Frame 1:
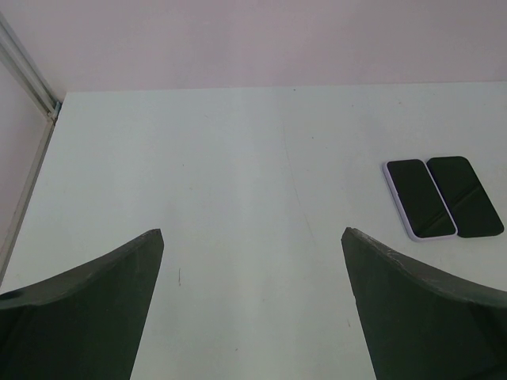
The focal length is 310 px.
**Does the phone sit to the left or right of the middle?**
Right.

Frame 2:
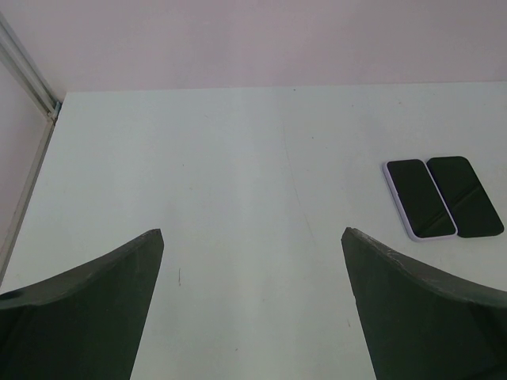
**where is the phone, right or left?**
Right.

